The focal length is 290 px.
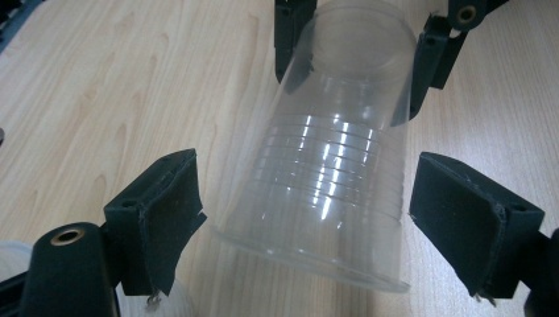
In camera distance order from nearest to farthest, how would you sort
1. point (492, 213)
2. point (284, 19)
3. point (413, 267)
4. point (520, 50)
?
point (492, 213), point (284, 19), point (413, 267), point (520, 50)

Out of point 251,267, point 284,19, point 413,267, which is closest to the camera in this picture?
point 284,19

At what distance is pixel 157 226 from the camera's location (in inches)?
2.82

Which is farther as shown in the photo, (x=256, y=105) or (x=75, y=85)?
(x=75, y=85)

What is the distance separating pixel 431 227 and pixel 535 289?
3.0 centimetres

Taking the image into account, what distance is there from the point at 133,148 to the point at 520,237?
0.254 meters

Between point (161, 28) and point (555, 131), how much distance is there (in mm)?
354

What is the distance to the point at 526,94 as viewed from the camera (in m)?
0.183

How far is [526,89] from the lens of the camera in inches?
7.28

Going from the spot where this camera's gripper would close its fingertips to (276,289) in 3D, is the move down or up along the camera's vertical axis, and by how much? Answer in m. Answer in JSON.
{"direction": "down", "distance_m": 0.068}

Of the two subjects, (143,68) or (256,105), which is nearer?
(256,105)

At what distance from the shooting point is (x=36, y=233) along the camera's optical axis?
226 millimetres

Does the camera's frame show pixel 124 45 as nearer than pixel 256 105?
No

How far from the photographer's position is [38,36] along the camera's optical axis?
375 millimetres

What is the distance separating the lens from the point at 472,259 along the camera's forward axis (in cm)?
7.2

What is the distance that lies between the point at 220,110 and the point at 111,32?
211 mm

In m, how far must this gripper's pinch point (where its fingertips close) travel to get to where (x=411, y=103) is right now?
0.053

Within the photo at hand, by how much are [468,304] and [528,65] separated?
16.3cm

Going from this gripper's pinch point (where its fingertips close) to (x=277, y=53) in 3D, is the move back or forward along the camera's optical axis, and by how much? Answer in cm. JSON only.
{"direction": "forward", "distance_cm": 1.9}

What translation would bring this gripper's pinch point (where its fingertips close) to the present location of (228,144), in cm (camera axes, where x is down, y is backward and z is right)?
(-1.8, -10.8, -4.9)

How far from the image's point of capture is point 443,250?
0.277ft

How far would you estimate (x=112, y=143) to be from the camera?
0.827 ft

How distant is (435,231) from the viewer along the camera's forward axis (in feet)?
0.287

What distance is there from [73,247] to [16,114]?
351mm

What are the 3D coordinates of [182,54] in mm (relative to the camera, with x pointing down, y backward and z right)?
(-104, -286, -97)

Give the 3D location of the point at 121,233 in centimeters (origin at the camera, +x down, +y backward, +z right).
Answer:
(1.7, -6.6, -3.6)

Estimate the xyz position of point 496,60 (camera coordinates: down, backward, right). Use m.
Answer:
(-0.070, -0.200, 0.153)
